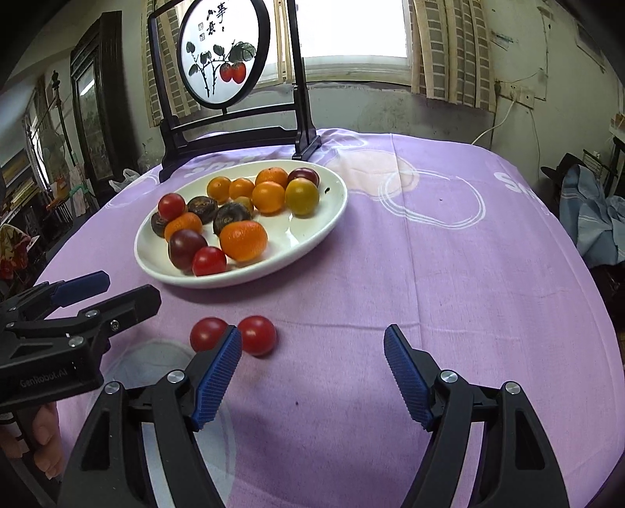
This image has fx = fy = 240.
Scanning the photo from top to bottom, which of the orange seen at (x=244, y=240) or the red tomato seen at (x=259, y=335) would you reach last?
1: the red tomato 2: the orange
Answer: 1: the red tomato
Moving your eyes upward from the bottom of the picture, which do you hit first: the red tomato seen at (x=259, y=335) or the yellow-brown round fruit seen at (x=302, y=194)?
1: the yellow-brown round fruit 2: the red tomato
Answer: 2: the red tomato
